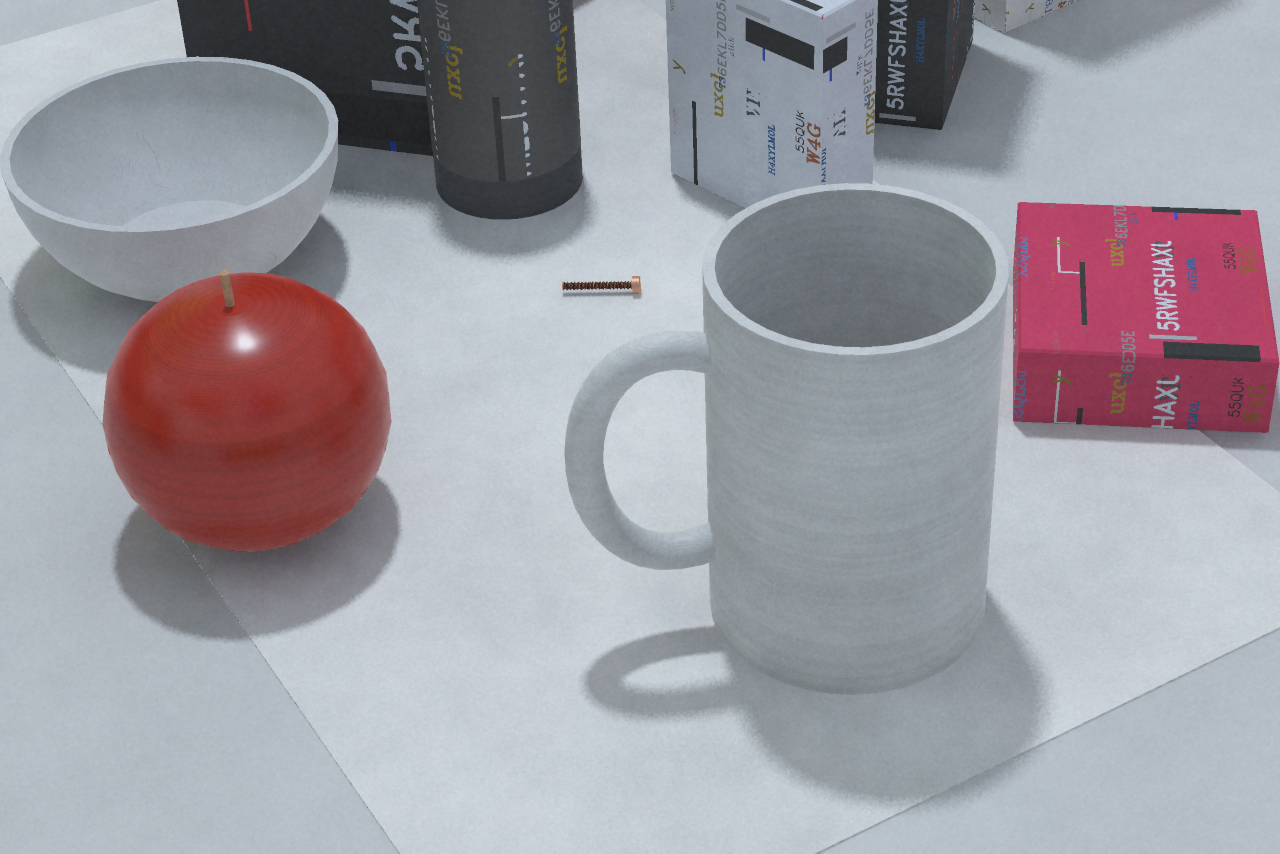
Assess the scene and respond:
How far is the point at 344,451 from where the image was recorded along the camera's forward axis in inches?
25.21

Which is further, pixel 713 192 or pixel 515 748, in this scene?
pixel 713 192

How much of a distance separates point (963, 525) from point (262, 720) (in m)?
0.186

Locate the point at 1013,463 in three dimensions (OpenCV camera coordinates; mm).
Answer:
(107, 10, 692)

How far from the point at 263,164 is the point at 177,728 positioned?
0.817 ft

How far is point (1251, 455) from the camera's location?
0.692 metres

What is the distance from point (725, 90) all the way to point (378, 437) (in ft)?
0.641

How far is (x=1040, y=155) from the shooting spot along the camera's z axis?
82.4 centimetres

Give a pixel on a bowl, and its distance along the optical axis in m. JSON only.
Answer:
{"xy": [173, 171], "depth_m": 0.810}

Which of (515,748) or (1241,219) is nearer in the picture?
(515,748)

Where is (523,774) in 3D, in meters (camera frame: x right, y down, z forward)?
(-0.029, 0.087, 0.601)

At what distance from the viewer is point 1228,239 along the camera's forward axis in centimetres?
73.1

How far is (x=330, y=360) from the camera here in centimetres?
63.9

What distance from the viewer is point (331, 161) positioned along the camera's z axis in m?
0.755

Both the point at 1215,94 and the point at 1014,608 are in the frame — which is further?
the point at 1215,94

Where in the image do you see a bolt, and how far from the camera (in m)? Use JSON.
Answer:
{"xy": [606, 285], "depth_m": 0.764}

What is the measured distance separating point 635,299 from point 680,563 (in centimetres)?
15.8

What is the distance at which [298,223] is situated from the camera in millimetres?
748

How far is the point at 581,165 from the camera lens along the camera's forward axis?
81.6 centimetres
